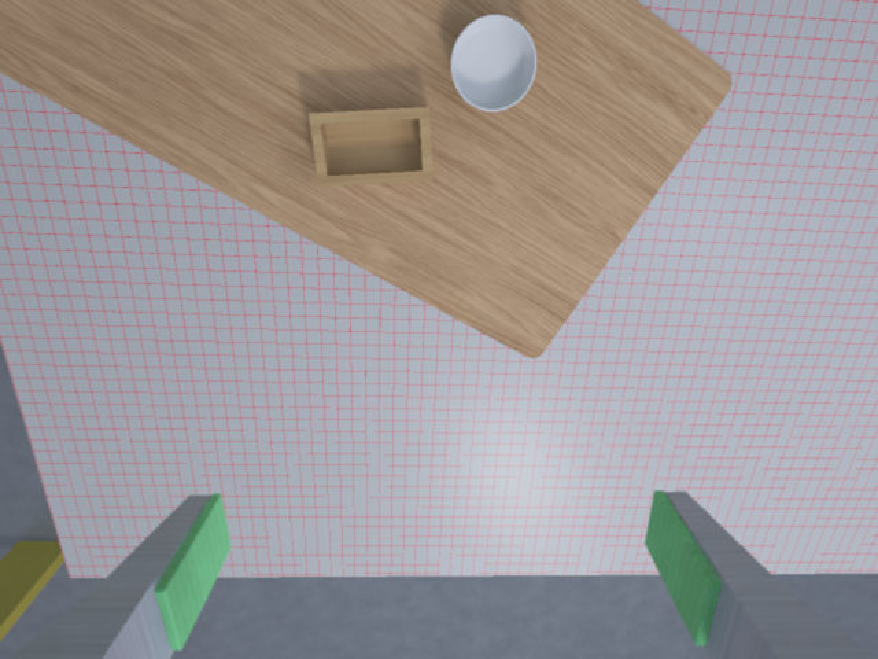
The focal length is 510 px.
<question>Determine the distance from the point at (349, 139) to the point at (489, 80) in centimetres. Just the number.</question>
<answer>13</answer>
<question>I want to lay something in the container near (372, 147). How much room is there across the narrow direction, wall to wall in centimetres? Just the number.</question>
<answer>4</answer>
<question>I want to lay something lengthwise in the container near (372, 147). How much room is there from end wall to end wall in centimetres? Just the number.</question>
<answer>8</answer>
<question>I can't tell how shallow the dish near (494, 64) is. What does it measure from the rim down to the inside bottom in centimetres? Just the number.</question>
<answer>2</answer>
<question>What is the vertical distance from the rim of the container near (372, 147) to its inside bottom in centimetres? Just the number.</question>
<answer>2</answer>
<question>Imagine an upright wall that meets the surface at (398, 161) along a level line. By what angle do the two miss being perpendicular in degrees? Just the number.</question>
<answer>0</answer>
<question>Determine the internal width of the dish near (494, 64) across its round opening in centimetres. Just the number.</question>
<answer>6</answer>
